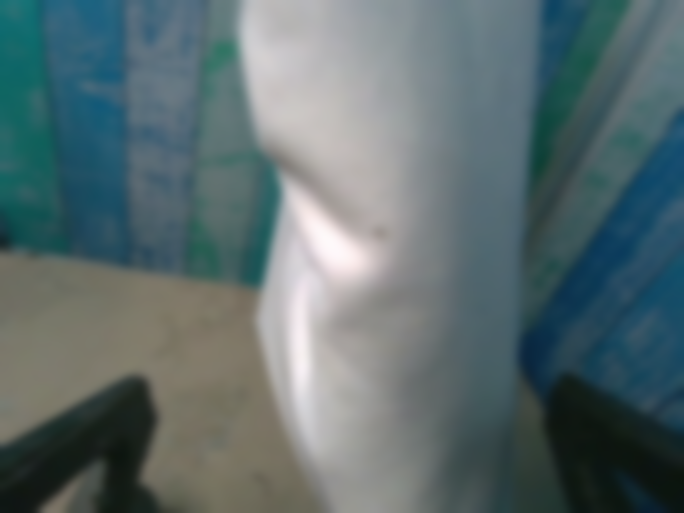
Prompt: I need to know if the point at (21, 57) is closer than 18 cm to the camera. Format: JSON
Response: {"value": false}

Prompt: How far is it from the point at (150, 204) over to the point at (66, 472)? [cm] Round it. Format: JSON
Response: {"value_cm": 54}

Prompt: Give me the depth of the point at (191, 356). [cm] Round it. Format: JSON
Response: {"value_cm": 44}

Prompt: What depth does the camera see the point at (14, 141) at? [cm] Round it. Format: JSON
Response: {"value_cm": 50}

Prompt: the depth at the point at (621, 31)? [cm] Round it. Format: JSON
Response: {"value_cm": 47}

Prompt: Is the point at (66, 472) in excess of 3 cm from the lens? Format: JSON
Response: {"value": true}

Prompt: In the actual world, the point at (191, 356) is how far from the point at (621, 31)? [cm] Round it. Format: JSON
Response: {"value_cm": 60}

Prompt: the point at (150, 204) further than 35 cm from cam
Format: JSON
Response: {"value": true}

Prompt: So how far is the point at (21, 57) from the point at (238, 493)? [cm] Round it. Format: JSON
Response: {"value_cm": 50}

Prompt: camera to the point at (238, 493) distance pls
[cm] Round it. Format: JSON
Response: {"value_cm": 34}

